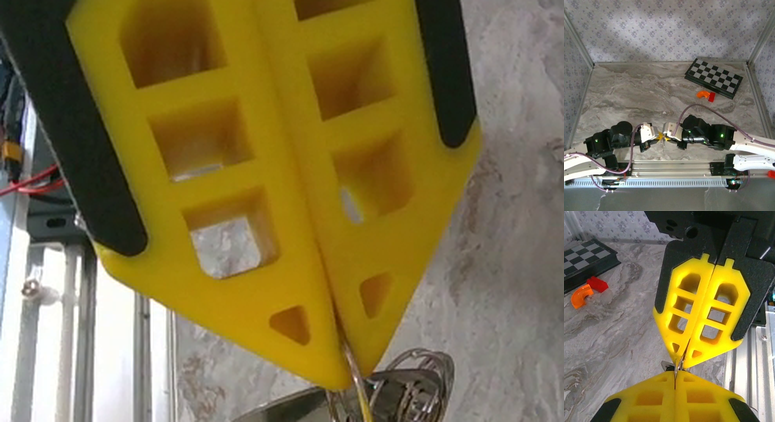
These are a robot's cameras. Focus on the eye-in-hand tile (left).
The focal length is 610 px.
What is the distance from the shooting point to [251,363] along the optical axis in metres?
0.332

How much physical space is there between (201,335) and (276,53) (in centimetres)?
28.7

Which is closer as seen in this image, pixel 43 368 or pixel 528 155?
pixel 43 368

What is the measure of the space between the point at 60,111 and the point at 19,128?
381 mm

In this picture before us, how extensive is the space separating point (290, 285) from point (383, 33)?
33mm

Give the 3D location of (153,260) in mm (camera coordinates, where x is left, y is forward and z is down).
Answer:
(15, 73, 6)

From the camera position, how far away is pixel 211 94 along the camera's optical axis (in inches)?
2.78

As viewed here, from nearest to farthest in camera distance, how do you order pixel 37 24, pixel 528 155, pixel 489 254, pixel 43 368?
pixel 37 24
pixel 43 368
pixel 489 254
pixel 528 155

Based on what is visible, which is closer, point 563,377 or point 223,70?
point 223,70

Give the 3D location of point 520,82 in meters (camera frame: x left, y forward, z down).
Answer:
(-0.183, 0.460, -0.099)

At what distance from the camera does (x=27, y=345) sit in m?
0.337

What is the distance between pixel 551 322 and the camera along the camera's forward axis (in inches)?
13.90

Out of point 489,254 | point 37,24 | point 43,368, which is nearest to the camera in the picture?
point 37,24

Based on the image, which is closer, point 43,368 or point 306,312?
point 306,312

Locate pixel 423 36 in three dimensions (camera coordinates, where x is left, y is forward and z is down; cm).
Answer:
(-1.7, 7.4, -2.1)

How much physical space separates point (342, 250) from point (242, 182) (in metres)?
0.016

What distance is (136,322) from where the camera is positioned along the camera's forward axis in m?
0.346

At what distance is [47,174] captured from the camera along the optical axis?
0.372 metres

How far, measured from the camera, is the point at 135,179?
71 mm

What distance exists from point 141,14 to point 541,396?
1.083 feet

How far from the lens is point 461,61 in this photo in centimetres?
7.6

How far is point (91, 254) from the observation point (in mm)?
371

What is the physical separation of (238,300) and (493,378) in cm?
29.7
